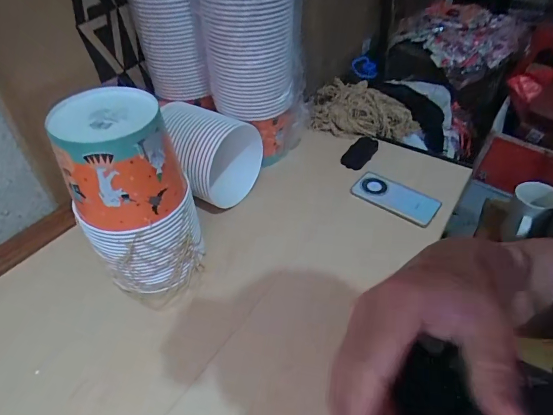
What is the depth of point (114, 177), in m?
0.451
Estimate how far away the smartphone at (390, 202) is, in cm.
70.9
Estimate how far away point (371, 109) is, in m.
0.867
